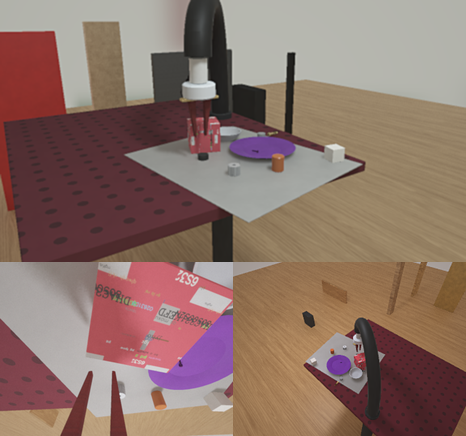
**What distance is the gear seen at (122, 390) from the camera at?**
Maybe 9.5 in.

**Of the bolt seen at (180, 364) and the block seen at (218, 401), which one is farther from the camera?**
The block lies farther out.

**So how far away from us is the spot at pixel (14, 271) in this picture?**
Around 4.6 in.

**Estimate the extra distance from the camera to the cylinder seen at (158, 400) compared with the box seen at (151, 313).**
7.5 in behind.

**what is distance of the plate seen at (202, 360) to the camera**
The depth is 8.0 in.

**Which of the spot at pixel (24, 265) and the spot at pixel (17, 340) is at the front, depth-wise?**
The spot at pixel (24, 265) is closer.

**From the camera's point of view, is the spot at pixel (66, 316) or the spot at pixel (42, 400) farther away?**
The spot at pixel (42, 400) is the farther one.

